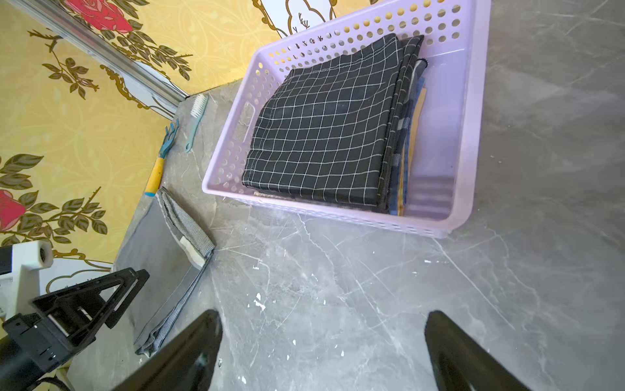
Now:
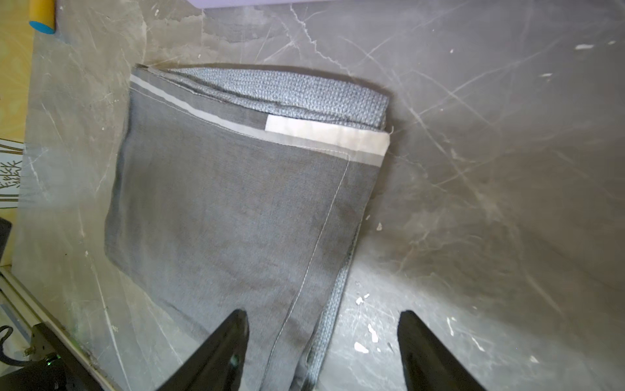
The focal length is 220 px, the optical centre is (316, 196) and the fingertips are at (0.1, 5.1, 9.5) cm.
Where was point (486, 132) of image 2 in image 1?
[392, 299]
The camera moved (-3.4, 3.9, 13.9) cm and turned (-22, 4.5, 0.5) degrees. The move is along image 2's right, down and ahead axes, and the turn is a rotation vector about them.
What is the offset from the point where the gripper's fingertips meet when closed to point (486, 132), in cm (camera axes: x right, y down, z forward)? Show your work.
Match in image 1: (392, 299)
Lens distortion: small
With the camera's turn undone = (392, 299) rotated by (22, -4.5, -0.5) degrees = (367, 206)
Disparity in x = 367 - 486 = -119 px
Pixels from centre = 367 - 316 = 51 px
Depth = (focal length × move right - pixels from centre × move ahead) / disparity = (220 × (-3.4) - 51 × 13.9) / (-119) = (-748 - 708.9) / (-119) = -1456.9 / (-119) = 12.2 cm
Right of the camera ≈ 9.4 cm
Down from the camera ≈ -3.3 cm
Offset = (right, down, depth) - fingertips = (9.4, -3.3, 12.2) - (0.1, 5.1, 9.5) = (9.3, -8.4, 2.7) cm
Is that point where the fingertips would close? no
